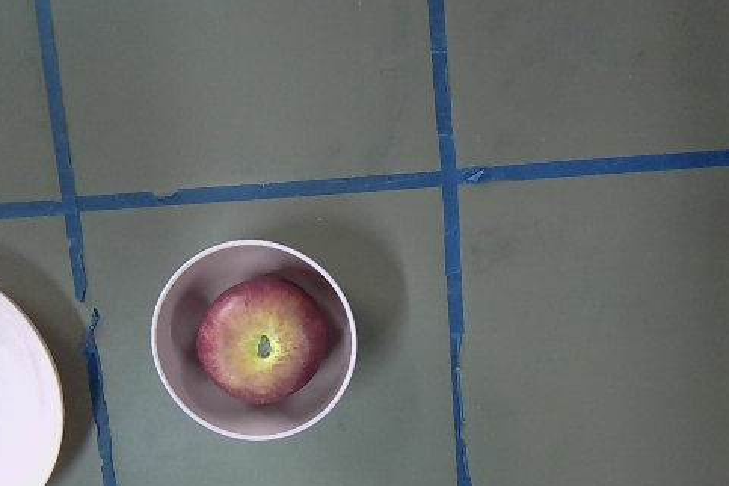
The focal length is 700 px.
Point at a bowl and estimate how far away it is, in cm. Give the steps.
Pixel: (228, 263)
Edge pixels: (151, 340), (355, 340)
Span in pixels = 355 − 151 = 204 px
Actual span ≈ 12.0 cm
Depth = focal length × actual span ÷ span in pixels = 700 × 12.0 ÷ 204 = 41.2 cm
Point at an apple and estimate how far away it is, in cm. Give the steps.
Pixel: (261, 337)
Edge pixels: (218, 384), (308, 294)
Span in pixels = √((308 − 218)² + (384 − 294)²) = 127 px
Actual span ≈ 7.2 cm
Depth = focal length × actual span ÷ span in pixels = 700 × 7.2 ÷ 127 = 39.7 cm
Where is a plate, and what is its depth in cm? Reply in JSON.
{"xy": [3, 414], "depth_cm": 46.8}
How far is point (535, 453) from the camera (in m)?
0.475
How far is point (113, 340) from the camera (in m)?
0.464
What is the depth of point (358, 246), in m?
0.453
